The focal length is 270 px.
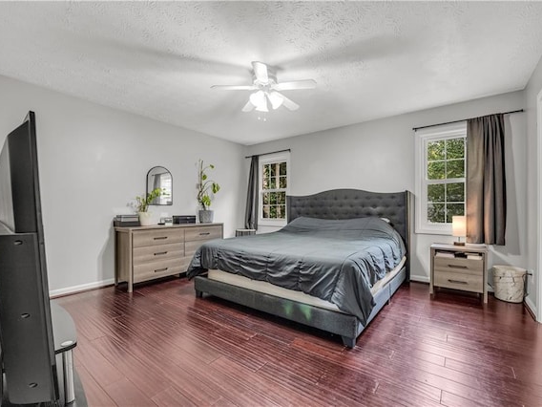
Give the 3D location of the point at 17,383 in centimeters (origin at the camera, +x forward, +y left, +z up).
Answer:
(71, 65, -46)

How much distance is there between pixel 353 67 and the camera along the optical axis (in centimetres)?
272

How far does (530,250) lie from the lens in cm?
294

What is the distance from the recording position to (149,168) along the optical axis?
14.4ft

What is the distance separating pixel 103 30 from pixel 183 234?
9.07 ft

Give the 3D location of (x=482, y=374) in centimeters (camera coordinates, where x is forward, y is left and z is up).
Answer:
(173, -140, -113)

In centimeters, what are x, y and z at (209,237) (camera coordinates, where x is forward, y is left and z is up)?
(463, 105, -58)

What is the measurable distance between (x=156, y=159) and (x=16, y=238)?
4.08 m

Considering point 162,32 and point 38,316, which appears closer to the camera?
point 38,316

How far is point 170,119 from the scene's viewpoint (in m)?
4.46

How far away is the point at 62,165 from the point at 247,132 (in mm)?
2877

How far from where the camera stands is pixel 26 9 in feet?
6.61

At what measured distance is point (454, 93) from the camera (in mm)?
3317

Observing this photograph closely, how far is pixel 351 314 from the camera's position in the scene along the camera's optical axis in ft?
6.89

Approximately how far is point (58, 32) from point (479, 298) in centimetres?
505

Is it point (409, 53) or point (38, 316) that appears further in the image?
point (409, 53)

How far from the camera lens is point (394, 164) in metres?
4.14

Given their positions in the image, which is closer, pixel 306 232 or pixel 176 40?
pixel 176 40

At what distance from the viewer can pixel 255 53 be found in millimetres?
2464

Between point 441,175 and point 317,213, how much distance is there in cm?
202

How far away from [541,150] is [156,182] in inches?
193

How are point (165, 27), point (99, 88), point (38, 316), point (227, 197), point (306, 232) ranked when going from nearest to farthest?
point (38, 316)
point (165, 27)
point (99, 88)
point (306, 232)
point (227, 197)

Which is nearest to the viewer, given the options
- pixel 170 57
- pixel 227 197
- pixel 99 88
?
pixel 170 57
